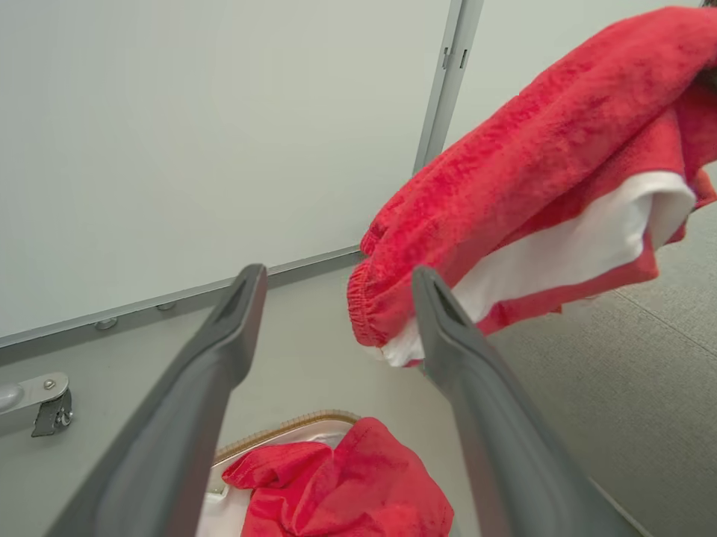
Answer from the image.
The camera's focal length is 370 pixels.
can pixel = no can in this image
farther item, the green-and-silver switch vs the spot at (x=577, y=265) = not in this picture
viewer distance to the spot at (x=195, y=463) = 0.06 m
held garment in frame = YES
